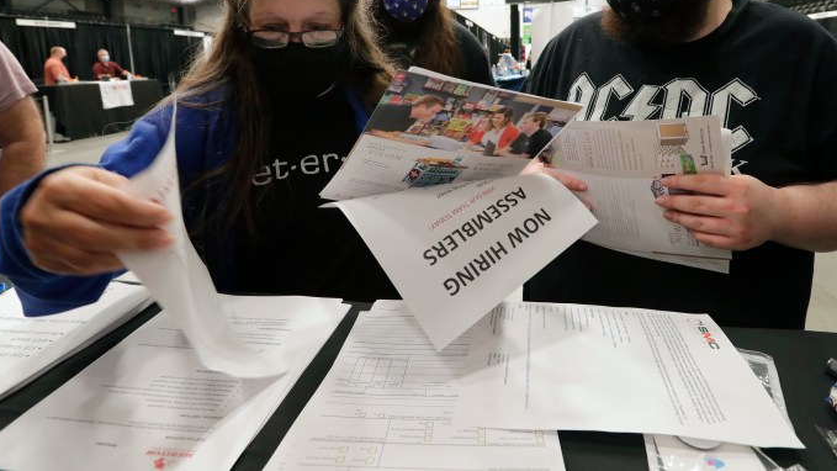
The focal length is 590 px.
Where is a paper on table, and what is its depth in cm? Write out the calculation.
Location: (614, 376)
Edges: (469, 356), (772, 401)
Apparent span = sqrt((772 - 469)**2 + (401 - 356)**2) = 306 px
Actual span ~ 22.9 cm
Distance = focal length * actual span / apparent span = 590 * 22.9 / 306 = 44.2 cm
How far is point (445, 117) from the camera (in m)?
0.47
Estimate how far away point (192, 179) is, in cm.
64.4
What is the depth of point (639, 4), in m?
0.71
